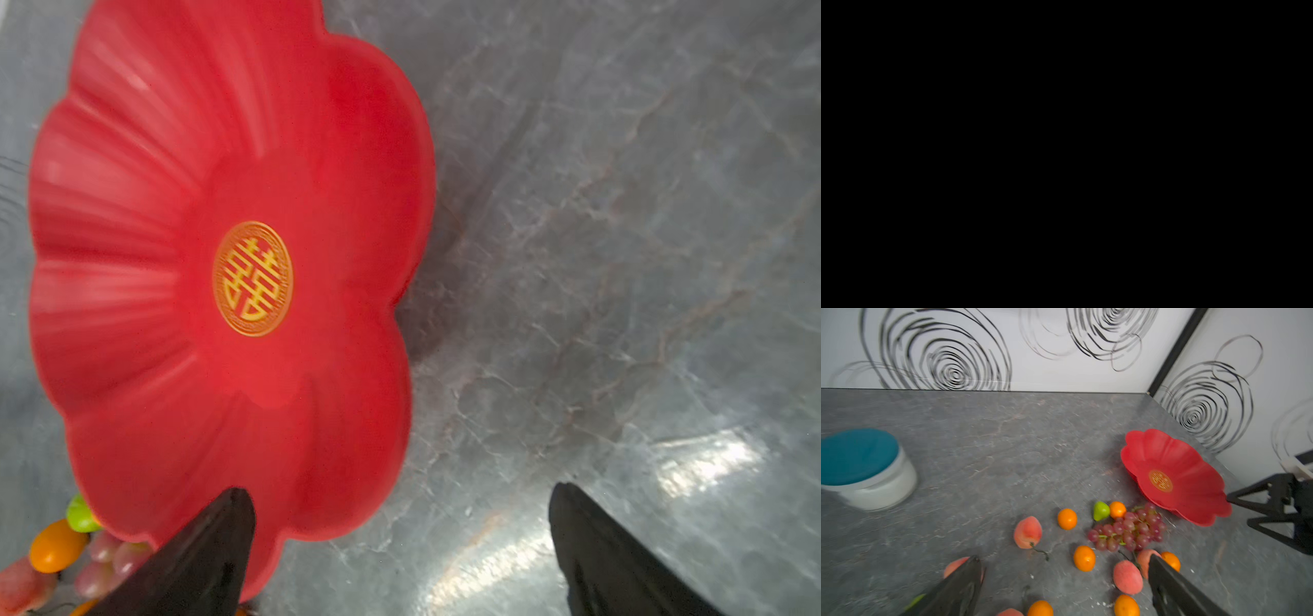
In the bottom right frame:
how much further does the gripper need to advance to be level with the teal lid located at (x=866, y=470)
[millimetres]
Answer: 123mm.
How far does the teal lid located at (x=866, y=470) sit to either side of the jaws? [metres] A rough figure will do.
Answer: 0.24m to the left.
